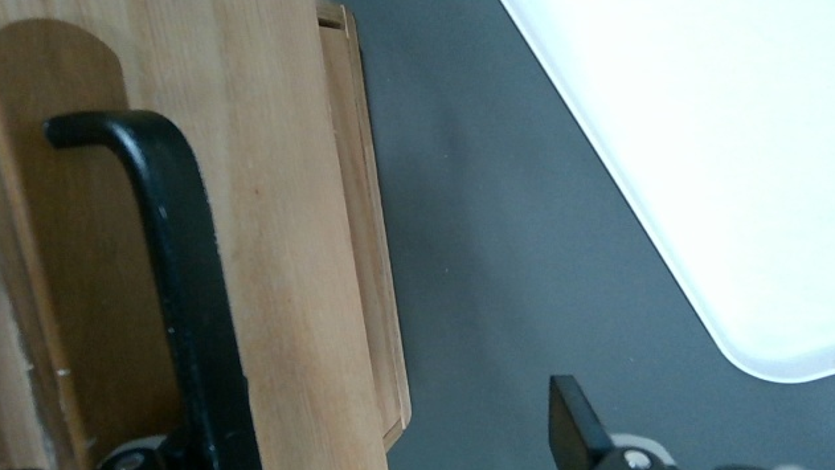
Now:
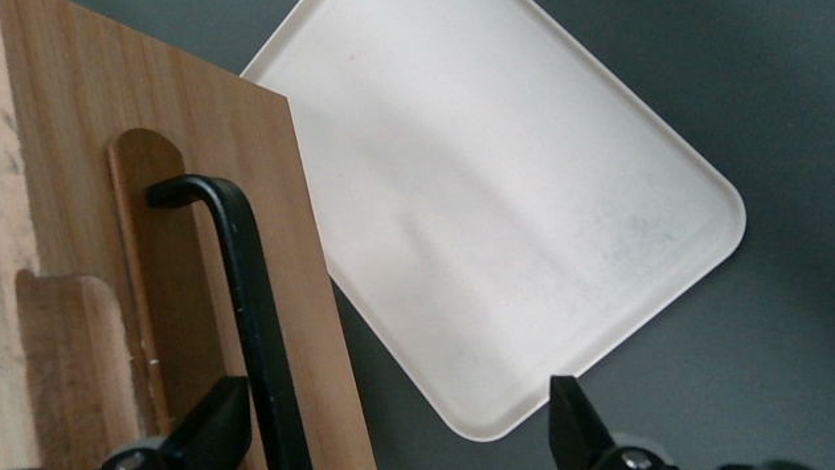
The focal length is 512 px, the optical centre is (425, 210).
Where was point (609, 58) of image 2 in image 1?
out of view
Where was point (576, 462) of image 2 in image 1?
on the gripper
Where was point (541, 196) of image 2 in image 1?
out of view
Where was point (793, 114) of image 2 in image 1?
out of view
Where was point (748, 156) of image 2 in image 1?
out of view
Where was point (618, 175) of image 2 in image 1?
out of view
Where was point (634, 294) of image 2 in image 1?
out of view
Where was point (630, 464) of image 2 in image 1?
on the gripper
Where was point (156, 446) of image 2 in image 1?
on the gripper
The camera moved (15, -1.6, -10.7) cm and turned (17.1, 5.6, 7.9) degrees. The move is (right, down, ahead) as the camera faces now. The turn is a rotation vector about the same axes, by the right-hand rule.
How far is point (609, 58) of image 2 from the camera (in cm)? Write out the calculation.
In image 1: out of view, so can't triangulate
Estimated depth ≈ 36.8 cm
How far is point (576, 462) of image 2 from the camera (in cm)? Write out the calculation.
In image 1: it moves with the camera, so can't triangulate
Estimated depth ≈ 11.2 cm
